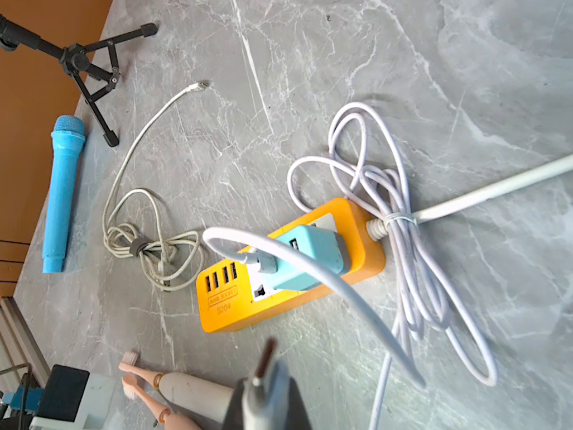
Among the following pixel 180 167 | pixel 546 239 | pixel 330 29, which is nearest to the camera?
pixel 546 239

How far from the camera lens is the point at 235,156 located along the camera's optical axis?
0.379 m

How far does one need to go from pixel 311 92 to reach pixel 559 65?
0.177 meters

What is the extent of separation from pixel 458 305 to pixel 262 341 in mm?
158

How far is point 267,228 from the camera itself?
337 millimetres

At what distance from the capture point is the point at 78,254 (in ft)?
1.798

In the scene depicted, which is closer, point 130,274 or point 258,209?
point 258,209

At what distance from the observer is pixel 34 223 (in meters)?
0.707

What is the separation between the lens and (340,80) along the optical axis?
0.316 metres

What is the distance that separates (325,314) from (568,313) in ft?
0.473

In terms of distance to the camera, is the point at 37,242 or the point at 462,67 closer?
the point at 462,67

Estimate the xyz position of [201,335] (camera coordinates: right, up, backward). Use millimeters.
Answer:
(-83, -106, -364)

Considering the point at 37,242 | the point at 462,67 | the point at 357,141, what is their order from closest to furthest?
1. the point at 462,67
2. the point at 357,141
3. the point at 37,242

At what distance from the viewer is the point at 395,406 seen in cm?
24.9

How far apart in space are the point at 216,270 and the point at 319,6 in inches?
9.71

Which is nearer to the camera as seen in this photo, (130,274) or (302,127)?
(302,127)

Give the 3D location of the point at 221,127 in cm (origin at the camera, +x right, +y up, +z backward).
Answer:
(-7.3, 9.0, -40.1)

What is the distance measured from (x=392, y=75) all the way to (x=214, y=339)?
0.866 feet

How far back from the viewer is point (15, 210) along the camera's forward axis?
26.77 inches

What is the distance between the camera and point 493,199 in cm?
23.4

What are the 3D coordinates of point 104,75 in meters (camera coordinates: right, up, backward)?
(-0.273, 0.195, -0.532)

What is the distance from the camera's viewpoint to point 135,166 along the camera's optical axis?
19.44 inches

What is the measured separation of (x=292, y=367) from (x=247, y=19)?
0.335 metres
